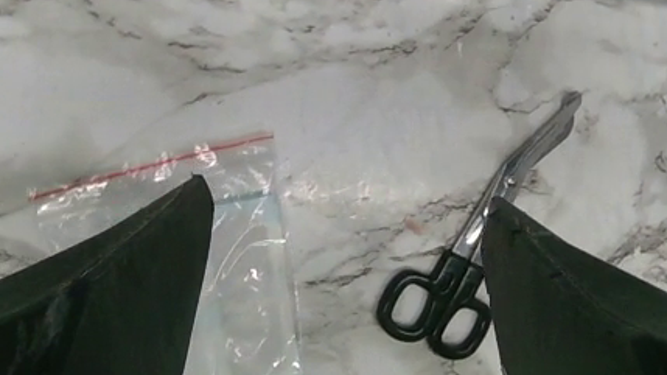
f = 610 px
[request] How far must the fingertips go to be at the scissors in meters?
[reply] 0.155 m
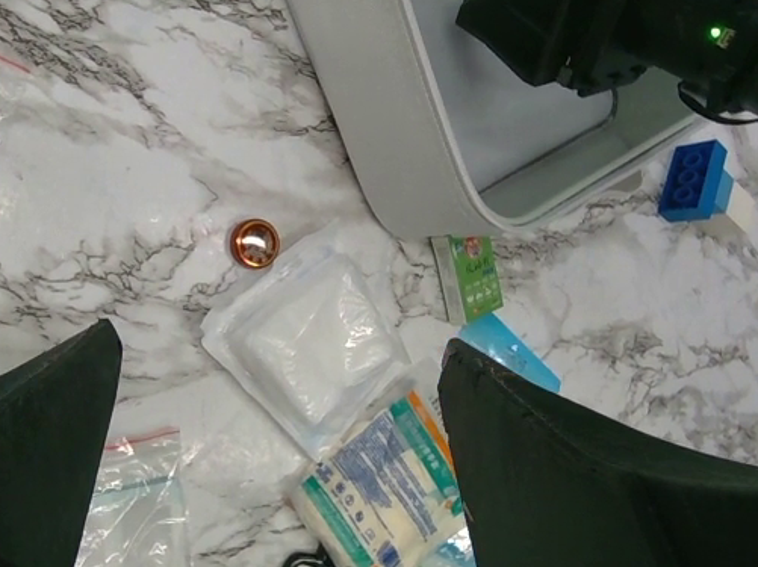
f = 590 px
[request] How far must the fingertips go to be at the green label near (x=475, y=263) in meters?
[reply] 0.250 m
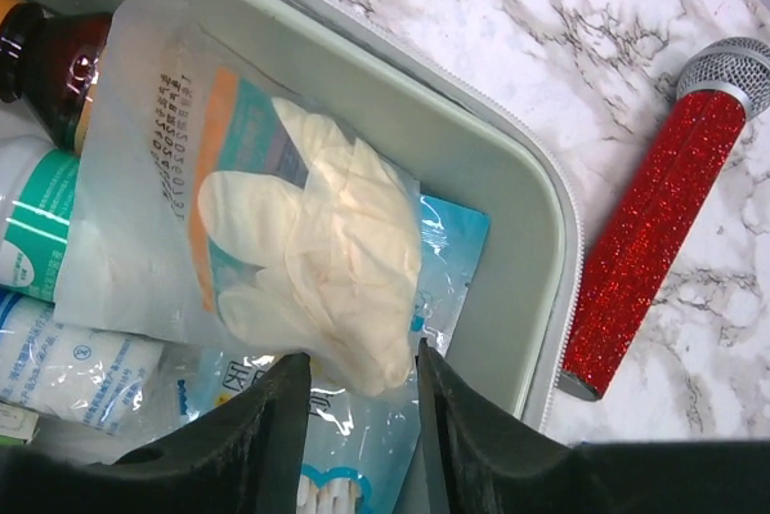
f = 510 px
[request] How far must the fingertips go to be at the brown bottle in meters?
[reply] 0.124 m
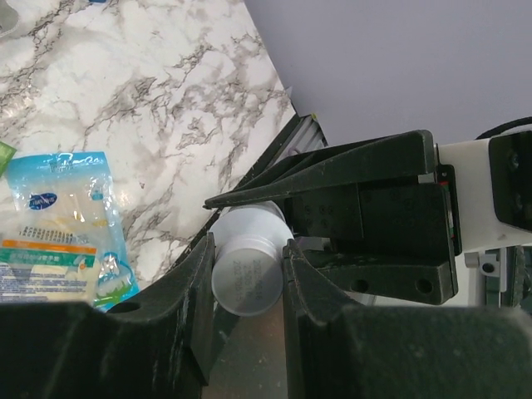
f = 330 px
[request] How far must the fingertips go to be at the small green box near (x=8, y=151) in meters?
[reply] 0.285 m
